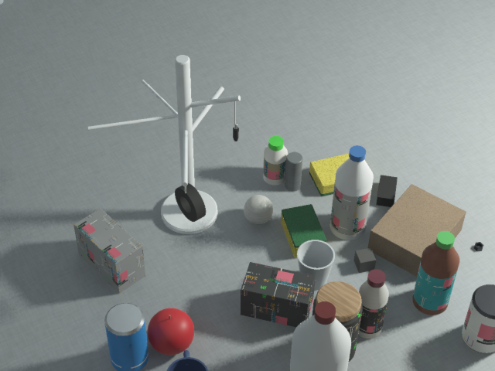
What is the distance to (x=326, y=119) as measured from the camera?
213.3 cm

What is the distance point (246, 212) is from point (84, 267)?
325 mm

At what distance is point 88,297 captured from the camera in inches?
70.74

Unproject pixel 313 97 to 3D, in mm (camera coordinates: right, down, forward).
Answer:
(147, -197, 2183)

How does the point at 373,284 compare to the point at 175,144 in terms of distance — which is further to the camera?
the point at 175,144

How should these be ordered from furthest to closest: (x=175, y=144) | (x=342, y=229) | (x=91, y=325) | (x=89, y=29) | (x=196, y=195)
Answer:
(x=89, y=29)
(x=175, y=144)
(x=342, y=229)
(x=91, y=325)
(x=196, y=195)

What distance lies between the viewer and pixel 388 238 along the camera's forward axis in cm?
182.8

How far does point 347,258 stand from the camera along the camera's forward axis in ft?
6.125

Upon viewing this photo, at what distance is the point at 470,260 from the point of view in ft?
6.125

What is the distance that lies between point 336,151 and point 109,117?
49.8 cm

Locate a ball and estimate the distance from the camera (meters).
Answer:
(258, 209), 1.882 meters

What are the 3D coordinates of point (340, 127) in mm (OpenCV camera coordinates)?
(201, -124, 2115)

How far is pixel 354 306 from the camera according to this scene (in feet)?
5.275

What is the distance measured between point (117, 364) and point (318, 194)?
0.559 m

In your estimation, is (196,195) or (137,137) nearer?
(196,195)

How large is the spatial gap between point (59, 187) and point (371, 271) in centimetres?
68.9

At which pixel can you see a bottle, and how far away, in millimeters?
(351, 195), 1807 millimeters

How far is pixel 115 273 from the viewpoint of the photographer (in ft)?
5.789

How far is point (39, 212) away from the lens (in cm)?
193.8
